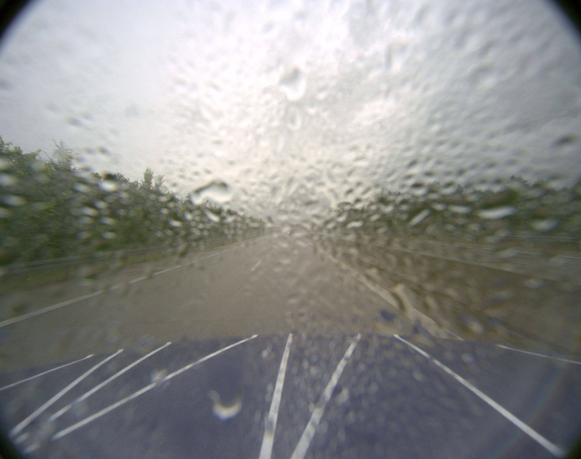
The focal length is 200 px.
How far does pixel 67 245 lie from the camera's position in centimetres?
1017

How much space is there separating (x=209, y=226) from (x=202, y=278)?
22027 millimetres

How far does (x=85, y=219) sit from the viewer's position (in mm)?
11385

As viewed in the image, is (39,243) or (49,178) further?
(39,243)

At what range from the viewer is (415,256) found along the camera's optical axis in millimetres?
11995

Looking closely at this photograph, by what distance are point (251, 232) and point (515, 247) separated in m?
47.9

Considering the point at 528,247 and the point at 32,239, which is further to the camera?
the point at 528,247

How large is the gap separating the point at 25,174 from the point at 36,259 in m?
3.81

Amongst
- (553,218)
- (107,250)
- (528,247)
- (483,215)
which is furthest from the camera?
(107,250)

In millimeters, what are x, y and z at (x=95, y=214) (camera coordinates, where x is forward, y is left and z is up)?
(11490, 11059, 966)

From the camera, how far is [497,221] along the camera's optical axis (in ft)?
63.7

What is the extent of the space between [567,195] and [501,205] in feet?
13.4

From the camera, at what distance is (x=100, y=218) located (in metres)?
12.2

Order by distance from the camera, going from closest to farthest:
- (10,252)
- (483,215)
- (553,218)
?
1. (10,252)
2. (553,218)
3. (483,215)

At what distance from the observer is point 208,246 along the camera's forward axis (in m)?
22.4

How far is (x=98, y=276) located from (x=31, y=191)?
185 inches

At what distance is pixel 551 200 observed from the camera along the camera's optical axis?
14.9 metres

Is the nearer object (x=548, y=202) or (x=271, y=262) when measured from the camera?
(x=271, y=262)

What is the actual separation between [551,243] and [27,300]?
79.0ft

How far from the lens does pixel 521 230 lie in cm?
1709

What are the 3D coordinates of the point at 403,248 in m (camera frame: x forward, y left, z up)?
(16.30, -8.97, -1.33)

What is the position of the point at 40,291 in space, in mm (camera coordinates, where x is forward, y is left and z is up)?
(6417, 7906, -1882)

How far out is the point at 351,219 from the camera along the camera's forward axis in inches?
2418
